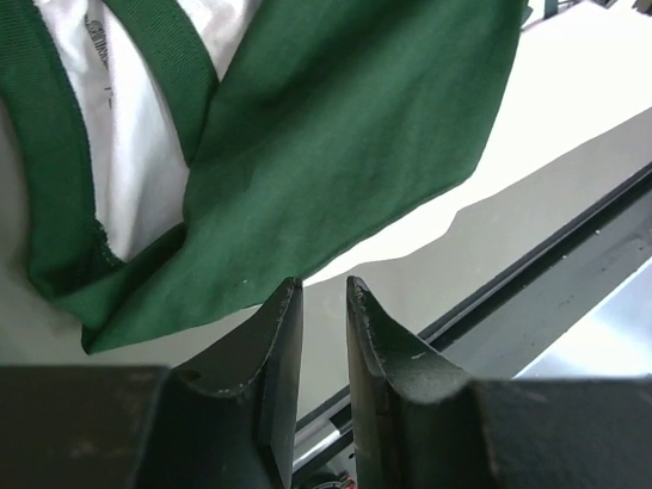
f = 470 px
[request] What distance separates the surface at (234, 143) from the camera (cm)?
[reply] ~18.9 centimetres.
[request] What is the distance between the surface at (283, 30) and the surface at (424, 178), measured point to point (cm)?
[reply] ~10.7 centimetres.
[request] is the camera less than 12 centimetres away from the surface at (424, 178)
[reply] No.
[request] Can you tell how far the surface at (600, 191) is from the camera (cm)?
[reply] ~44.1 centimetres.
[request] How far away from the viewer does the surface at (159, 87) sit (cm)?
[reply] ~17.9 centimetres.
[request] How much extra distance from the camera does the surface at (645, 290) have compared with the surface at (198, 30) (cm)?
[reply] ~44.4 centimetres.
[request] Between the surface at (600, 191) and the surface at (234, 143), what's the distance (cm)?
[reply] ~39.0 centimetres.
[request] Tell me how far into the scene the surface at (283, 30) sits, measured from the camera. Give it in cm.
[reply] ~17.9 centimetres.
